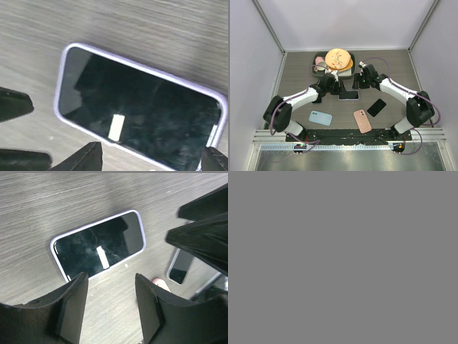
(1) camera to point 3,170 distance pls
A rough figure will do. Write numbers in words.
Solution: seventeen centimetres
(2) Could you check which is nearer to the camera, point 65,162 or point 218,109?
Solution: point 65,162
(3) What is the distance between the camera and point 189,72? A rough figure will do. Write numbers in words.
Solution: twenty-three centimetres
